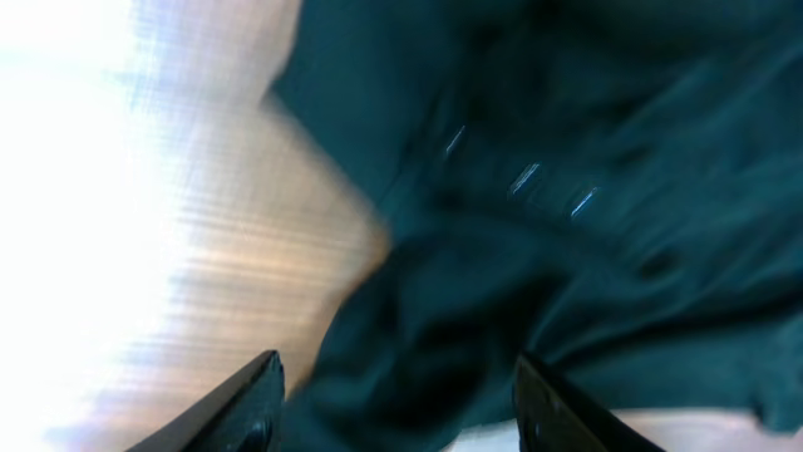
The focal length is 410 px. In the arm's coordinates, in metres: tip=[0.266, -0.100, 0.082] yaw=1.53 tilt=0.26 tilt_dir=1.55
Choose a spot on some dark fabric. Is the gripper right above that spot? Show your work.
Dark fabric: pixel (561, 136)
Going straight down, the gripper lands at: (343, 210)
Gap right in the image: about 0.105 m
Gap up in the image: about 0.027 m
Image right, in the arm's axes = (cos(yaw), sin(yaw)) = (cos(1.53), sin(1.53)) = (0.041, 0.999)
Image up, in the arm's axes = (-sin(yaw), cos(yaw)) = (-0.999, 0.041)
Move = gap right * image right + gap up * image up = 0.105 * (0.041, 0.999) + 0.027 * (-0.999, 0.041) = (-0.023, 0.106) m
Target = tip + move = (0.266, -0.100) + (-0.023, 0.106) = (0.243, 0.006) m
Length of the move = sqrt((-0.023)^2 + 0.106^2) = 0.108 m
Lined up (within 0.02 m)? 0.108 >= 0.02, so no
